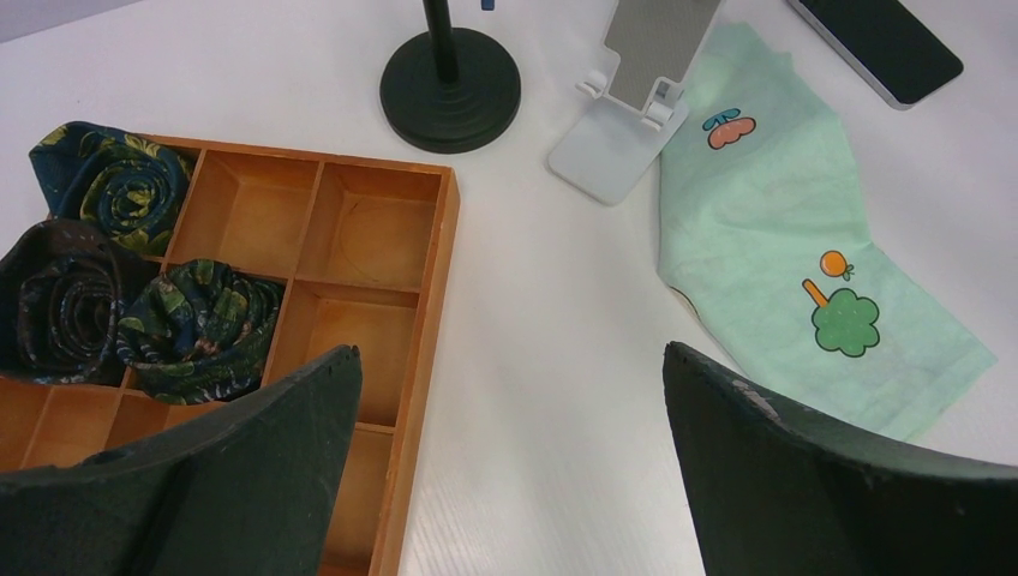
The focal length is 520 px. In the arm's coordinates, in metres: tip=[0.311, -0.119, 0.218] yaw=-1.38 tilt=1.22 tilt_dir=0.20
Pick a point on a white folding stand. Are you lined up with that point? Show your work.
White folding stand: at (603, 156)
Spot straight below the gripper: (524, 421)
Offset right in the image ≈ 0.062 m
Offset up in the image ≈ 0.196 m
Image right, in the arm's axes = (cos(yaw), sin(yaw)) = (cos(-1.38), sin(-1.38)) = (0.190, -0.982)
Image up, in the arm's axes = (-sin(yaw), cos(yaw)) = (0.982, 0.190)
Move = offset right · image right + offset up · image up = 0.062 · (0.190, -0.982) + 0.196 · (0.982, 0.190) = (0.204, -0.024) m
Goal = tip + move = (0.311, -0.119) + (0.204, -0.024) = (0.515, -0.143) m
Length of the move = √(0.204² + (-0.024)²) = 0.205 m
Lined up (within 0.02 m)? 0.205 ≥ 0.02, so no
